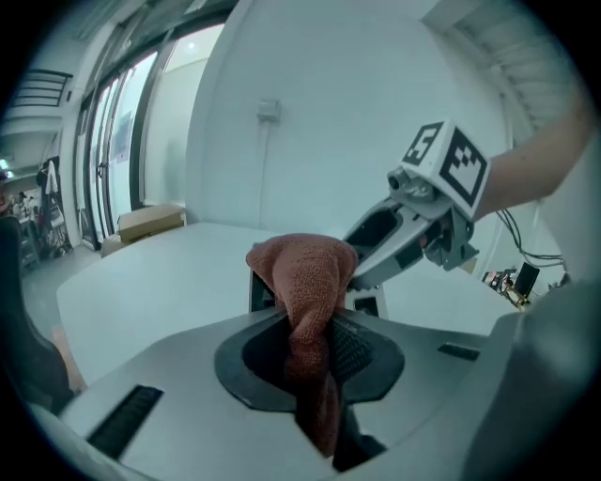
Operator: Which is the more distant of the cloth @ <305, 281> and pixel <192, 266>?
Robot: pixel <192, 266>
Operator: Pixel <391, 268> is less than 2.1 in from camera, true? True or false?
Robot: False
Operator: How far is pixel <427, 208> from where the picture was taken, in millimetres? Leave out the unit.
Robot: 108
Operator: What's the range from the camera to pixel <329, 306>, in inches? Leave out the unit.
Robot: 3.3
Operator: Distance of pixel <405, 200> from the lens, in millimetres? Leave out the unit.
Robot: 143
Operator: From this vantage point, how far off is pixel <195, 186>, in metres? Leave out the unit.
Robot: 0.533
